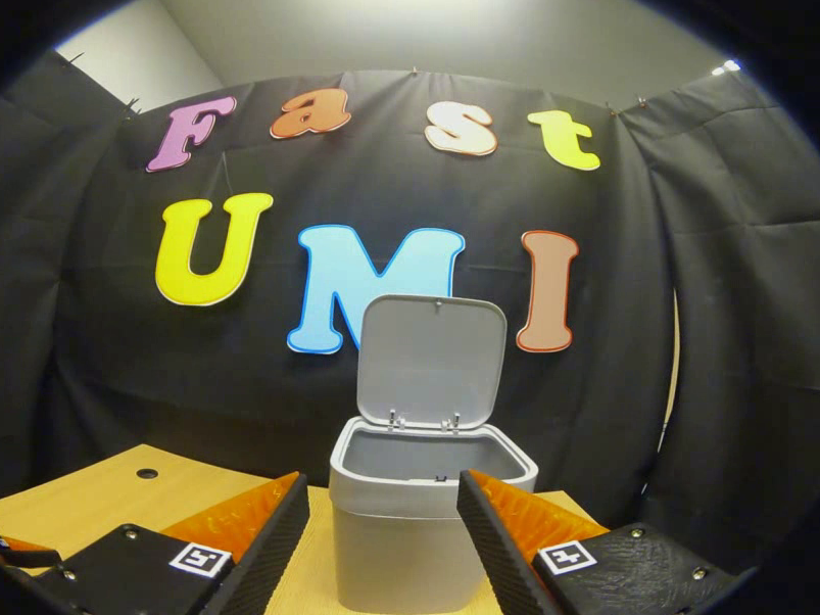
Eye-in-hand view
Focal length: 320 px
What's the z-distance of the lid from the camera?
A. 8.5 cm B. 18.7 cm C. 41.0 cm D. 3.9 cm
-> C
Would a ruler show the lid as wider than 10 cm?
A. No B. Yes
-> B
